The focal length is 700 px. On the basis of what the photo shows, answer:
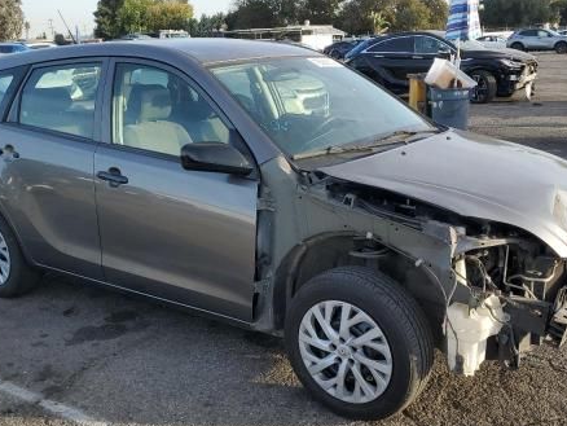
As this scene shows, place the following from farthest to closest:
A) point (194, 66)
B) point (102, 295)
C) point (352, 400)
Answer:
point (102, 295), point (194, 66), point (352, 400)

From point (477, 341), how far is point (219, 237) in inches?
54.7

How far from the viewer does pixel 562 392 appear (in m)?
3.53

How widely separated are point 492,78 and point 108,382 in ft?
45.2

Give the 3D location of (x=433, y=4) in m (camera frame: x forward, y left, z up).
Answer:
(81.35, -16.99, 23.66)

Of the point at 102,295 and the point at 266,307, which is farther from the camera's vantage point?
the point at 102,295

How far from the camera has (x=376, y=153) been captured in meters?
3.78

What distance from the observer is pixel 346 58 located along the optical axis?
60.2 feet

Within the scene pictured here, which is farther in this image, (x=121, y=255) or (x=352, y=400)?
(x=121, y=255)

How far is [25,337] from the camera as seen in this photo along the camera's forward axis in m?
4.45

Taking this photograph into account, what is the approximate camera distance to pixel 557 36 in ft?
140

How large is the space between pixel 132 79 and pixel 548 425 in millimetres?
2924

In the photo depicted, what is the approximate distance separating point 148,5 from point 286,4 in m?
15.4

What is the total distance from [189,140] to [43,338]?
1.66 metres

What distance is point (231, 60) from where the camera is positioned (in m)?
4.12

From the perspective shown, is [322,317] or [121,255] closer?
[322,317]

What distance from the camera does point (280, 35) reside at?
44.5 m

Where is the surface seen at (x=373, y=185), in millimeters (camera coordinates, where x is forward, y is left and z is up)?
(3232, -412, 123)

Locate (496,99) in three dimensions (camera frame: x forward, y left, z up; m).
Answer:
(16.80, -5.02, 2.68)

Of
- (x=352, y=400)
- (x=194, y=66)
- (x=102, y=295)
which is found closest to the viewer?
(x=352, y=400)

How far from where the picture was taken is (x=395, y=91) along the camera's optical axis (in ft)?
52.5

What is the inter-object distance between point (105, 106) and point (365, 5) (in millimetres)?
76757

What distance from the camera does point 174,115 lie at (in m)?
4.01
